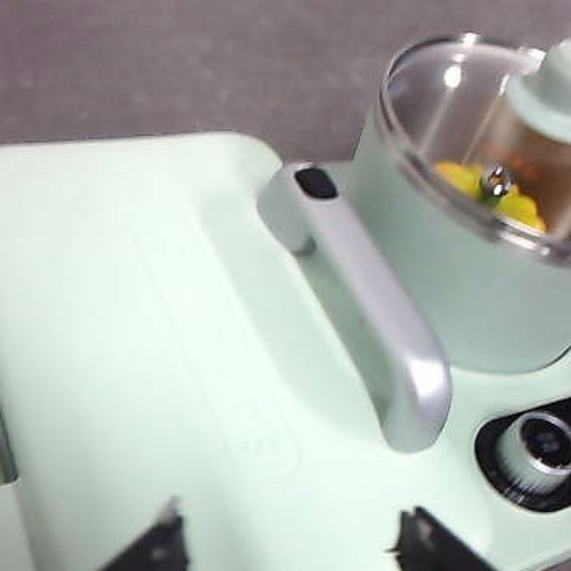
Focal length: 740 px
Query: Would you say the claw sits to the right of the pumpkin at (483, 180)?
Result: No
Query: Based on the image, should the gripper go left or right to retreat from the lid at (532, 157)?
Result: left
